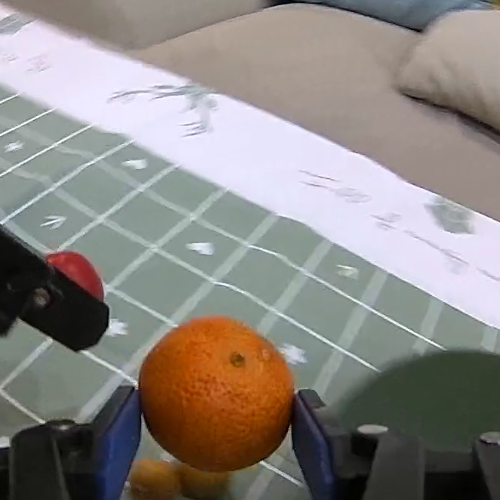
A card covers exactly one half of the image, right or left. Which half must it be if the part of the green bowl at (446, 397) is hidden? right
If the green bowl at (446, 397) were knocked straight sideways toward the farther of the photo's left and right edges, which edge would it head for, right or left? left
